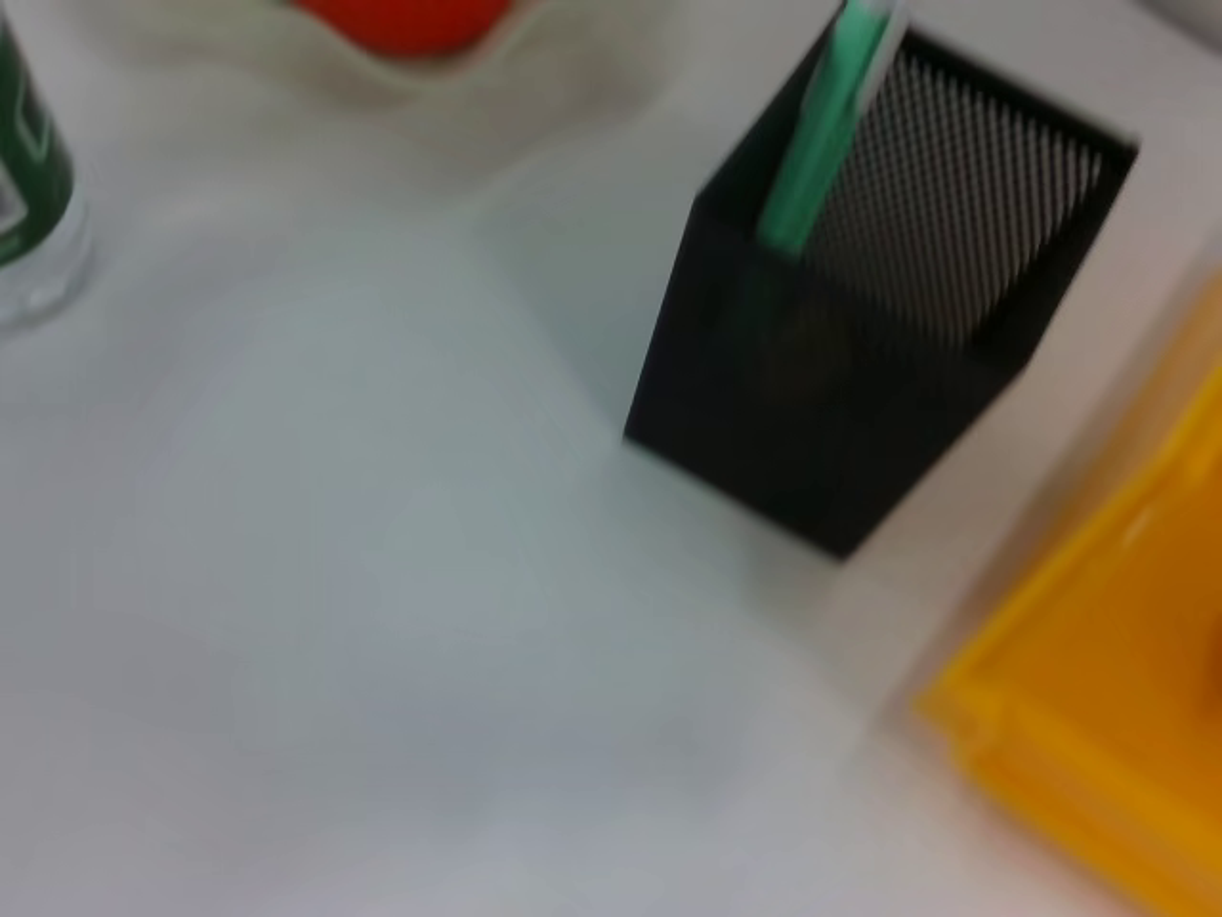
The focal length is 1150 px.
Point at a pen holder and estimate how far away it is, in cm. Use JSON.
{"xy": [886, 363], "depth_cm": 23.6}
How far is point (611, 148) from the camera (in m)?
0.368
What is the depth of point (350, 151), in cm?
35.5
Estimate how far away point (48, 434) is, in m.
0.304
